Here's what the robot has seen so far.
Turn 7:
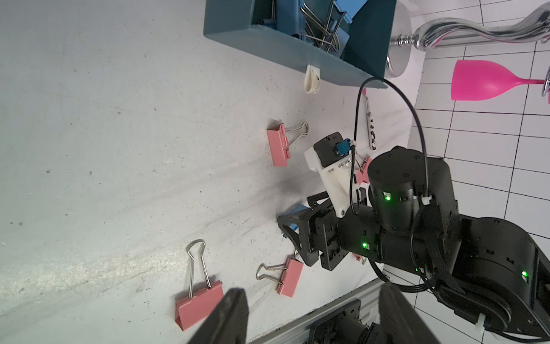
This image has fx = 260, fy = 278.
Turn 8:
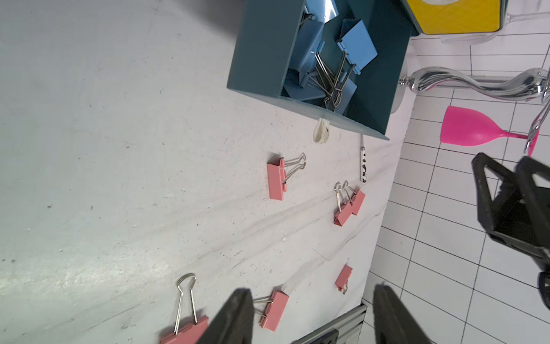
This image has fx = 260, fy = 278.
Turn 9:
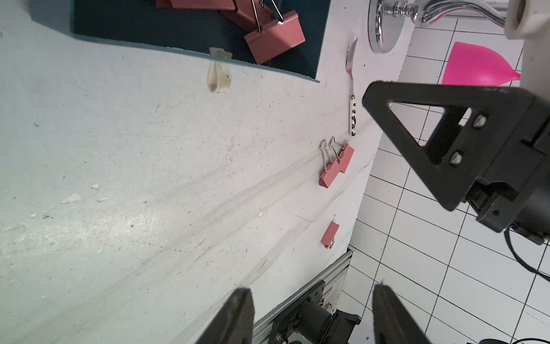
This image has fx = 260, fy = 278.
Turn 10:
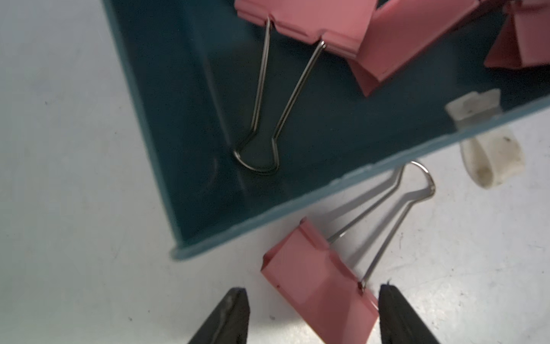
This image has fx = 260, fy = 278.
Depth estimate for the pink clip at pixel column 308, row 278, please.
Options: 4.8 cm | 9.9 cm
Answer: 9.9 cm
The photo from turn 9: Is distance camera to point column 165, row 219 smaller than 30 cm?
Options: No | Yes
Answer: Yes
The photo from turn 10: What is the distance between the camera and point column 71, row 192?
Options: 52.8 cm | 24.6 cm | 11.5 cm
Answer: 11.5 cm
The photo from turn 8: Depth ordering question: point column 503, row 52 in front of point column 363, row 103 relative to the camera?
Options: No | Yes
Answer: No
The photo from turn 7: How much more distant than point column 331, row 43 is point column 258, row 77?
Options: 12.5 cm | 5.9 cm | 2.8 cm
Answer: 5.9 cm
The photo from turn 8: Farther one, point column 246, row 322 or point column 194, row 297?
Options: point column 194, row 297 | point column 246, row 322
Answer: point column 194, row 297
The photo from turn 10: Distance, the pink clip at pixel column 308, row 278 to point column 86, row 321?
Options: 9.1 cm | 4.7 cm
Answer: 9.1 cm
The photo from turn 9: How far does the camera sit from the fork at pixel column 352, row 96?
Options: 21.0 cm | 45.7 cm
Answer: 45.7 cm
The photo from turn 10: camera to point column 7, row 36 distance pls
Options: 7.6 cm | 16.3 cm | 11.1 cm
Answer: 11.1 cm
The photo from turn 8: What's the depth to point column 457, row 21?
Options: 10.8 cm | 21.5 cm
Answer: 21.5 cm
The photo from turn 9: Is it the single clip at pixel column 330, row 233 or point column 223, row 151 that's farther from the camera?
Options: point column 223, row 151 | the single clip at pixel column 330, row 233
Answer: the single clip at pixel column 330, row 233
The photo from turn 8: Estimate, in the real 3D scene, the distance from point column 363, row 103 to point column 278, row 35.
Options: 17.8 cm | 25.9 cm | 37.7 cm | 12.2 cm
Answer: 17.8 cm
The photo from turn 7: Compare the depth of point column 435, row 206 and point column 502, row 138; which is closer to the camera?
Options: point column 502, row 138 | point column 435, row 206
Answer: point column 435, row 206
